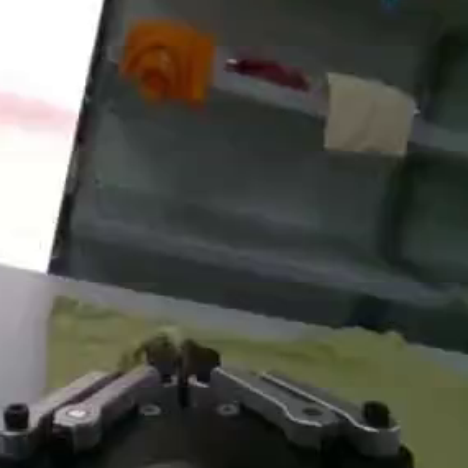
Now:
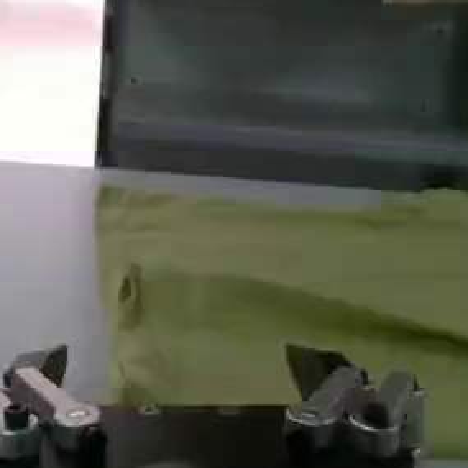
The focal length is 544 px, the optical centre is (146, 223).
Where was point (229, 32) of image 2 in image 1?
[189, 150]
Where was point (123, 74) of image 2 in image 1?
[88, 175]
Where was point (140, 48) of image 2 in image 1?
[107, 153]
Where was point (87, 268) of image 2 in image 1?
[37, 375]
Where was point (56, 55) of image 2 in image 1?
[27, 147]
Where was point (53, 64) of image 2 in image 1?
[23, 155]
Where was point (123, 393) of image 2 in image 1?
out of view
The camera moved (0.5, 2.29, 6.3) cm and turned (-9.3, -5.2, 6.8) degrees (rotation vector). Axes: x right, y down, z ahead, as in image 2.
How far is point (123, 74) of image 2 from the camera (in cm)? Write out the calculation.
Match in image 1: (88, 175)
Lens distortion: small
With the camera's turn undone = (88, 175) rotated by (9.3, 5.2, -6.8) degrees = (126, 89)
Parallax in y = 89 - 74 = 15 px
Pixels from centre = 89 - 223 = -134 px
Depth = (focal length * move down - pixels from centre * move ahead) / parallax = (544 * 2.29 - (-134) * 6.3) / 15 = (1245.76 - (-844.2)) / 15 = 2089.96 / 15 = 139.3 cm
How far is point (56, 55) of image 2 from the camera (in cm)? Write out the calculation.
Match in image 1: (27, 147)
Lens distortion: small
With the camera's turn undone = (27, 147) rotated by (9.3, 5.2, -6.8) degrees = (61, 69)
Parallax in y = 69 - 55 = 14 px
Pixels from centre = 69 - 223 = -154 px
Depth = (focal length * move down - pixels from centre * move ahead) / parallax = (544 * 2.29 - (-154) * 6.3) / 14 = (1245.76 - (-970.2)) / 14 = 2215.96 / 14 = 158.3 cm
